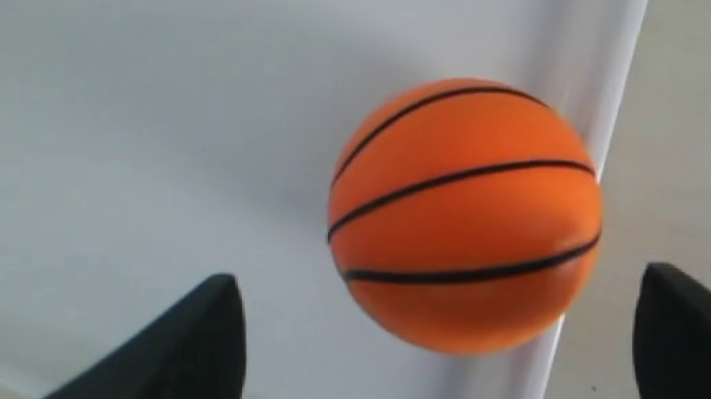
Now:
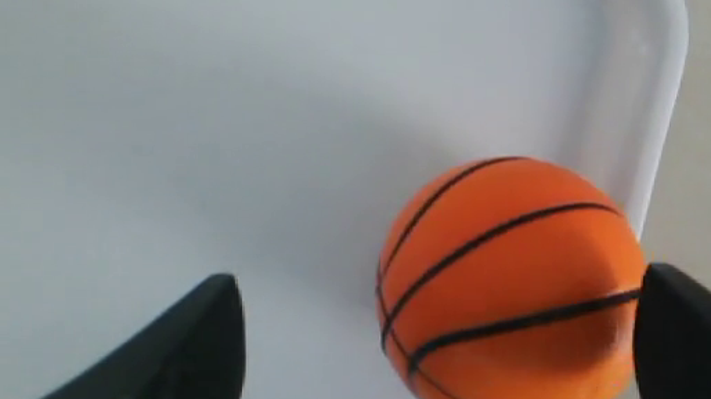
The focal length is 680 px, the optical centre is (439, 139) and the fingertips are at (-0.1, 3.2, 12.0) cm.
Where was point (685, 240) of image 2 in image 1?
[661, 134]
